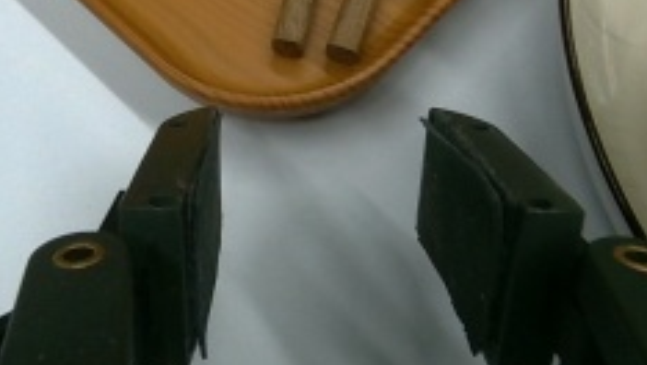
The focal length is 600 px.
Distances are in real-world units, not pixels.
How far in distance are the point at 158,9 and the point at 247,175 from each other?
0.045 meters

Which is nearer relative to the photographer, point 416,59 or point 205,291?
point 205,291

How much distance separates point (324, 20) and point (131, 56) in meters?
0.045

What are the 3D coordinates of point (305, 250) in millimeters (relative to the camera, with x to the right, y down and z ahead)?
(-4, 13, 123)

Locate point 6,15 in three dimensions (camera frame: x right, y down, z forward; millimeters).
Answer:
(-75, -40, 134)

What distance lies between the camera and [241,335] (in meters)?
0.118

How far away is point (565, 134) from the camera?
0.133 metres

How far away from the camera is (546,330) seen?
0.254 feet

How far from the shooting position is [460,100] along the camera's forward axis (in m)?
0.134

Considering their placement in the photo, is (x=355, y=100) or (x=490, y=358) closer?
(x=490, y=358)

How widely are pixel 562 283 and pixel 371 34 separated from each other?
0.248 ft

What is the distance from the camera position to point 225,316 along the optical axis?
119 millimetres

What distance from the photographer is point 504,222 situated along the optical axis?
7.4 cm

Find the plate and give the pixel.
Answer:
(604, 40)

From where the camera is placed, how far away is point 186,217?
0.234 ft

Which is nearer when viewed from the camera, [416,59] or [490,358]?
[490,358]

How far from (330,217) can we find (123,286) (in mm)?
67

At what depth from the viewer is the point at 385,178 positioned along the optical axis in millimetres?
128
